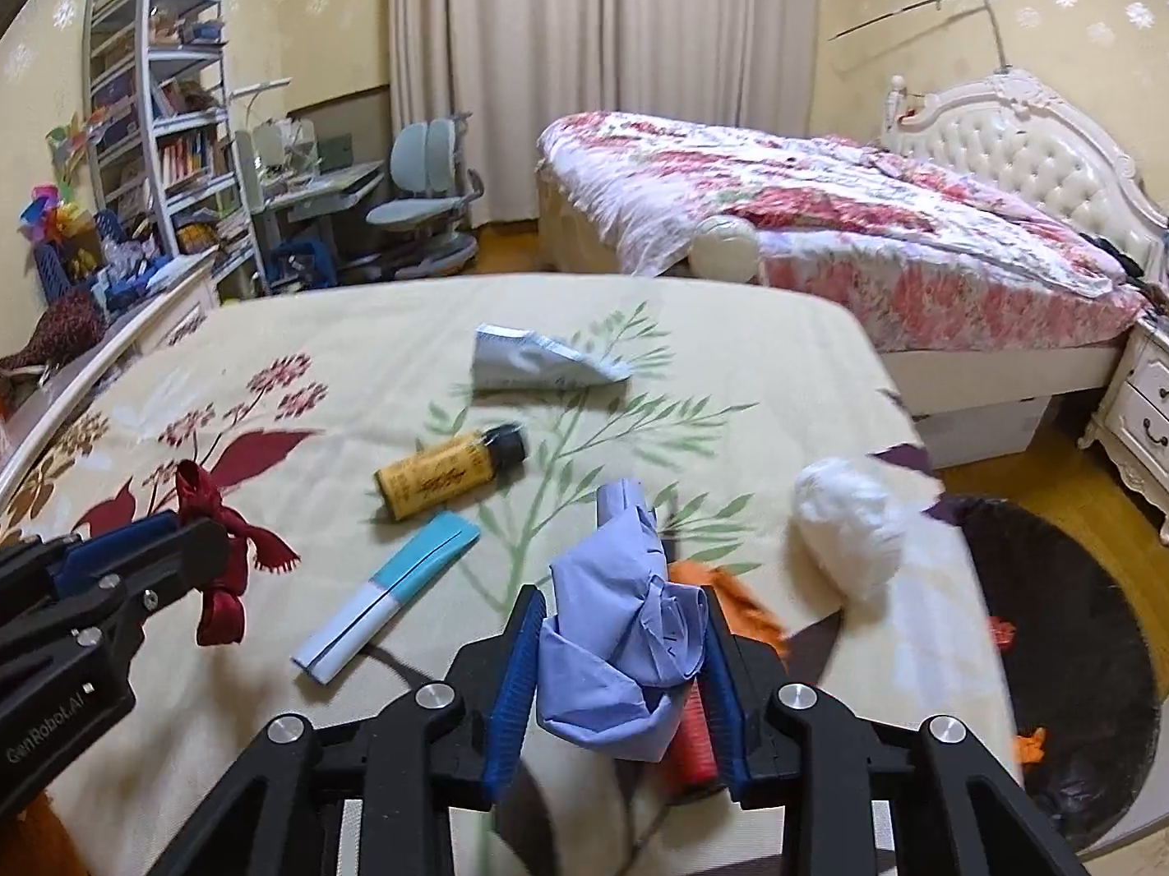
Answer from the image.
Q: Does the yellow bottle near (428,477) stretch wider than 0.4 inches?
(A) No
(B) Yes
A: (B) Yes
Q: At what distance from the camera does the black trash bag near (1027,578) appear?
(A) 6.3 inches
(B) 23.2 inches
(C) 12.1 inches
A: (C) 12.1 inches
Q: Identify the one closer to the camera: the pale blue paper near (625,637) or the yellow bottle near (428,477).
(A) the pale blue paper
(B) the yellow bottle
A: (A) the pale blue paper
